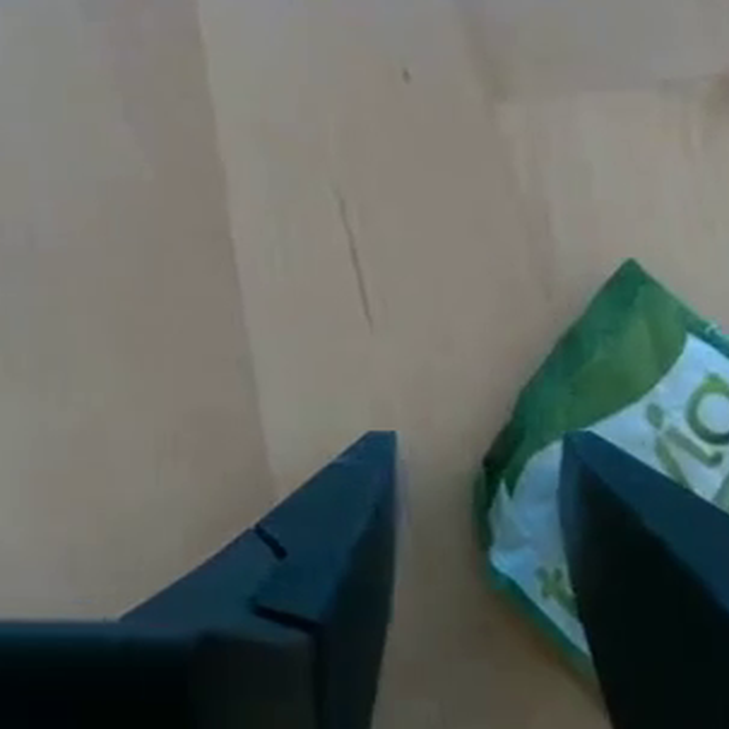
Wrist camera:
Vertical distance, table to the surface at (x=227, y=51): 0.0cm
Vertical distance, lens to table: 10.1cm
